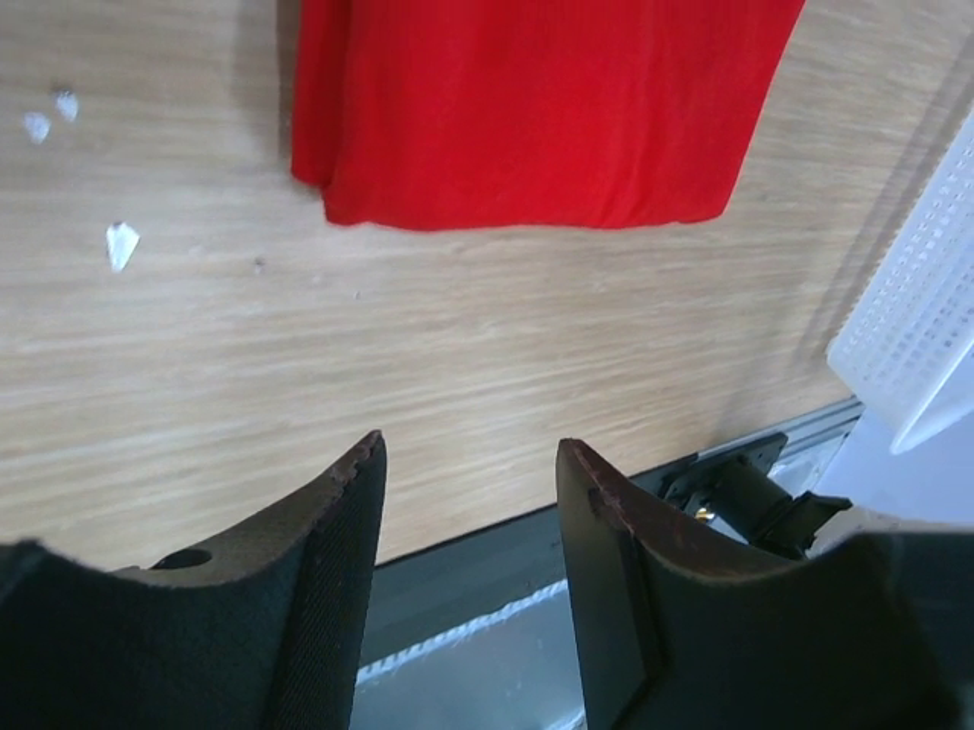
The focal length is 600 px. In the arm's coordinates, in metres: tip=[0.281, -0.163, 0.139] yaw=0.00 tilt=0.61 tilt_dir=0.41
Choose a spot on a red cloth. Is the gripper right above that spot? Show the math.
Red cloth: pixel (448, 113)
Where the gripper would land: (299, 248)
Gap right in the picture ≈ 0.046 m
Gap up in the picture ≈ 0.053 m
Picture right, in the arm's axes = (cos(yaw), sin(yaw)) = (cos(0.00), sin(0.00)) = (1.000, 0.000)
Picture up, in the arm's axes = (-sin(yaw), cos(yaw)) = (0.000, 1.000)
Move = gap right * picture right + gap up * picture up = 0.046 * (1.000, 0.000) + 0.053 * (0.000, 1.000) = (0.046, 0.053) m
Target = tip + move = (0.281, -0.163) + (0.046, 0.053) = (0.327, -0.110) m
Length of the move = sqrt(0.046^2 + 0.053^2) = 0.070 m
Lined up (within 0.02 m)? 0.070 >= 0.02, so no
